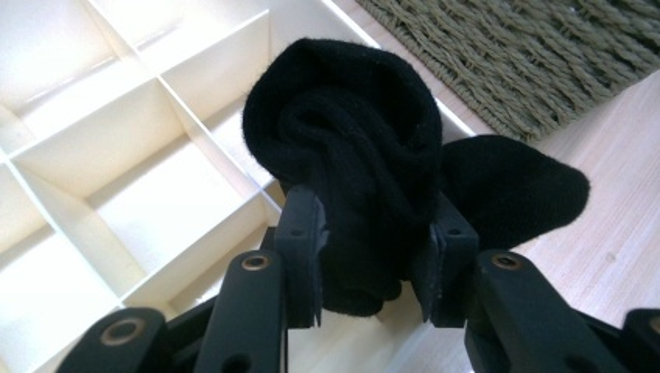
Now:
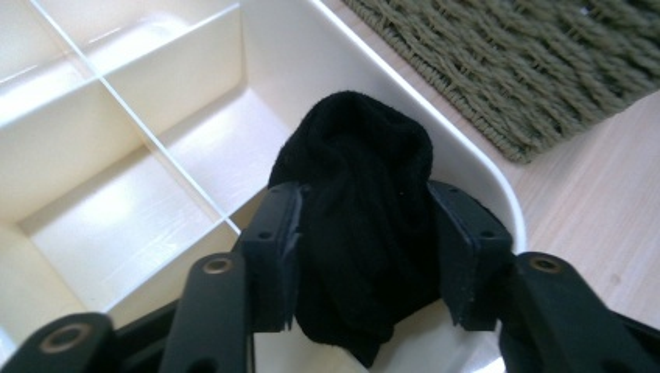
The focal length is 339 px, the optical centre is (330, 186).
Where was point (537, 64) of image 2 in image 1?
[534, 58]
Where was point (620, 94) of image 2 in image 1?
[608, 84]
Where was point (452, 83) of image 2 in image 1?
[458, 77]
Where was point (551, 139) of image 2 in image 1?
[549, 127]
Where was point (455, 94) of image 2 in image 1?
[461, 86]
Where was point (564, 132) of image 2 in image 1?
[560, 121]
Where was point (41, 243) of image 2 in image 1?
[104, 215]
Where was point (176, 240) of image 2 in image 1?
[215, 214]
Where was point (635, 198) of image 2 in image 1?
[634, 183]
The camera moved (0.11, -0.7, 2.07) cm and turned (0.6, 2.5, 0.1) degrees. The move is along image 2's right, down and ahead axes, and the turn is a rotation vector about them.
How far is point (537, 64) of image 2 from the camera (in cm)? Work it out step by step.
Match in image 1: (534, 58)
Lens distortion: small
Corrected for the turn = (534, 58) rotated by (-0.6, -2.5, -0.1) degrees = (513, 65)
Shift in x = 513 − 537 = -24 px
Pixels from centre = 513 − 330 = 183 px
Depth = (focal length × move right − pixels from centre × move ahead) / shift = (339 × 0.11 − 183 × 2.07) / (-24) = (37.29 − 378.81) / (-24) = -341.52 / (-24) = 14.2 cm
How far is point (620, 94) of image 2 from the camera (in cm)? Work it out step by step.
Match in image 1: (608, 84)
Lens distortion: small
Corrected for the turn = (608, 84) rotated by (-0.6, -2.5, -0.1) degrees = (583, 91)
Shift in x = 583 − 620 = -37 px
Pixels from centre = 583 − 330 = 253 px
Depth = (focal length × move right − pixels from centre × move ahead) / shift = (339 × 0.11 − 253 × 2.07) / (-37) = (37.29 − 523.71) / (-37) = -486.42 / (-37) = 13.1 cm
